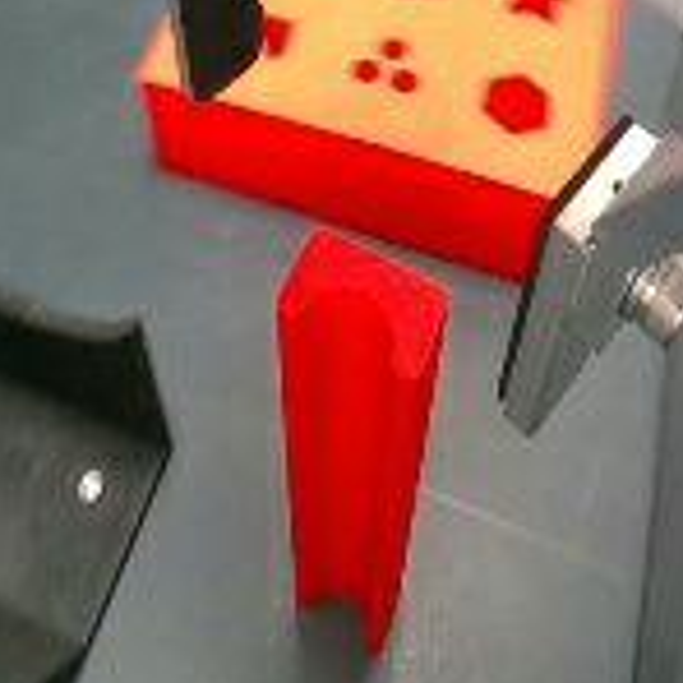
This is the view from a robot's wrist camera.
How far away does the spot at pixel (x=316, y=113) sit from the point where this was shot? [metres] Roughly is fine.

The spot at pixel (x=316, y=113) sits about 0.36 m away.

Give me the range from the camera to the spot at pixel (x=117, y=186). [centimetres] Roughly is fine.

The camera is 40 cm from the spot at pixel (x=117, y=186).

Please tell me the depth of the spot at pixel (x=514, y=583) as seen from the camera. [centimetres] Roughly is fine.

About 30 cm from the camera.

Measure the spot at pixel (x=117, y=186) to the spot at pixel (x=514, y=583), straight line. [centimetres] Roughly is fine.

That's roughly 26 cm.

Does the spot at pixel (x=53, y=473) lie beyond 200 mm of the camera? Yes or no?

Yes.

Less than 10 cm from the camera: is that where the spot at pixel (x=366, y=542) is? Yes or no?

No.

